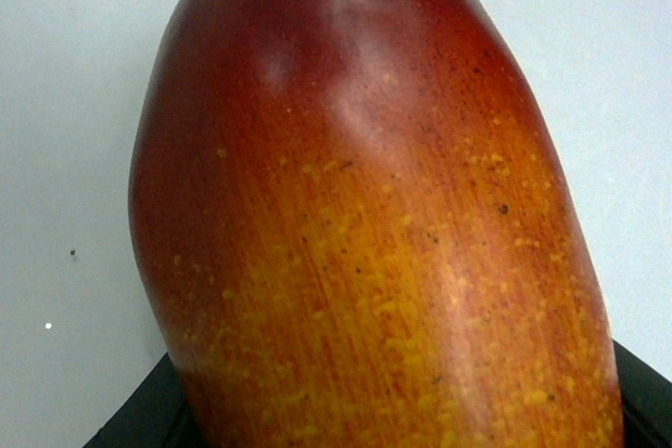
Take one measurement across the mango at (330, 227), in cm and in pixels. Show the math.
Real size ≈ 5.8 cm
Edges: (145, 287), (556, 156)
Size in pixels = √((556 - 145)² + (287 - 156)²) = 431 px
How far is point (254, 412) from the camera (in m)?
0.058
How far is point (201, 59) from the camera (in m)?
0.066
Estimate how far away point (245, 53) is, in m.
0.063
